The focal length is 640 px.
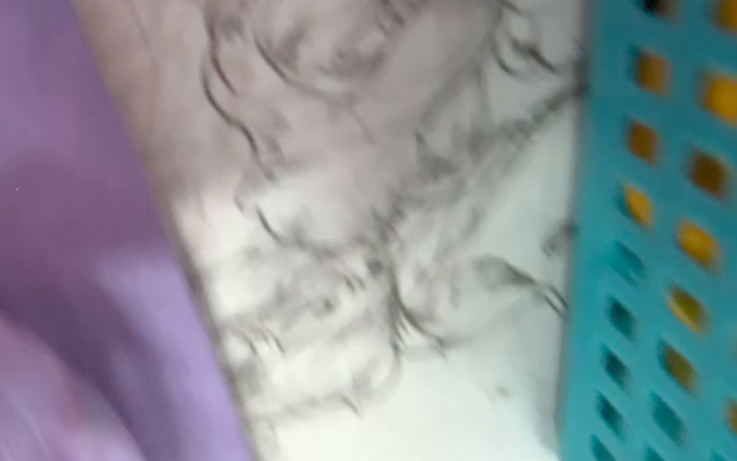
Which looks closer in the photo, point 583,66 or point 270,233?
point 270,233

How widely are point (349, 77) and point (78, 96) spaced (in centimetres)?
4.5

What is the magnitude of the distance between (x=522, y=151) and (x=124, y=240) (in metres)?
0.078

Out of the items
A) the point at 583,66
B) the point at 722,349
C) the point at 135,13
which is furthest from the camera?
the point at 583,66

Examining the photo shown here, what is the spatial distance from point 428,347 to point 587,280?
0.032 m

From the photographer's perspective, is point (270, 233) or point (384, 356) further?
point (384, 356)

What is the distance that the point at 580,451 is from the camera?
0.158 metres

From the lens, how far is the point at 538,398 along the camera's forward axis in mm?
167

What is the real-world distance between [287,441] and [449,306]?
0.139 feet

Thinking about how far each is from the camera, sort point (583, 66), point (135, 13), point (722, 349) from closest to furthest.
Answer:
point (135, 13) < point (722, 349) < point (583, 66)

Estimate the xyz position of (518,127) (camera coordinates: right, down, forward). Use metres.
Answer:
(0.026, -0.018, 0.135)

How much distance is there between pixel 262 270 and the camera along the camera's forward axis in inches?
4.56

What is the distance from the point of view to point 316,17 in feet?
0.344

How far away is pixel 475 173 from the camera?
0.436 feet

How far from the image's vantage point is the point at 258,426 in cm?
12.8

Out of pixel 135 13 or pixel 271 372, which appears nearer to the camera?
pixel 135 13

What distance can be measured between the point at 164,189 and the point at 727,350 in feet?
0.283

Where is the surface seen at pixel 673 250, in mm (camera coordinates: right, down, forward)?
(45, 3, 118)

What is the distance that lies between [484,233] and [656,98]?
3.8cm

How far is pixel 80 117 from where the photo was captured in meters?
0.089

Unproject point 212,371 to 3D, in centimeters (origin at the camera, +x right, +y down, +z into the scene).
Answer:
(-2.9, 2.4, 11.6)

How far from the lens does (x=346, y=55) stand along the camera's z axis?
0.361 feet

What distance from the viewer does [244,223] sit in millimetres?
111
